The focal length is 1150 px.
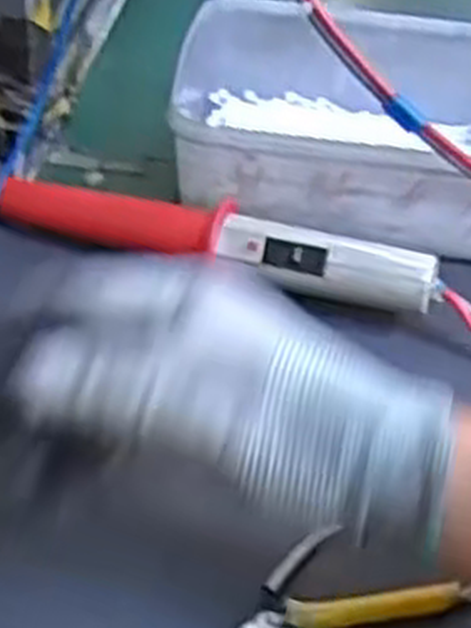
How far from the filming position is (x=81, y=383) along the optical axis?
14.13 inches

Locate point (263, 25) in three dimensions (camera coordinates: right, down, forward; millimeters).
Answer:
(16, -170, 686)

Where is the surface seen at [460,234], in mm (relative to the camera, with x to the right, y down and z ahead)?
(116, -41, 593)

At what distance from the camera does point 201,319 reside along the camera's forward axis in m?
0.369

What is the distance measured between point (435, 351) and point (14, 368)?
0.789ft

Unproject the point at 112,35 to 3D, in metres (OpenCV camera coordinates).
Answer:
(-0.081, -0.184, 0.771)

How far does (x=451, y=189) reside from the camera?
57.0 cm

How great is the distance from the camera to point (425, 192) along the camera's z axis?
1.887 ft

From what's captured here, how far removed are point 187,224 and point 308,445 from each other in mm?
246

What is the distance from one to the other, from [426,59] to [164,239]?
0.220 meters

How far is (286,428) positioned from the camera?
0.348m

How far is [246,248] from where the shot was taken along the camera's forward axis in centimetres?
54.3

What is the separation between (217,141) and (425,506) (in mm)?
270

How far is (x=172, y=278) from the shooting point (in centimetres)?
38.5

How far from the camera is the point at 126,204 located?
572 millimetres

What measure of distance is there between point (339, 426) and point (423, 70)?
39.7 cm

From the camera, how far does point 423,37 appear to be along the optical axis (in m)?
0.679

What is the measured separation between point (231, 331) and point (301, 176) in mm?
227
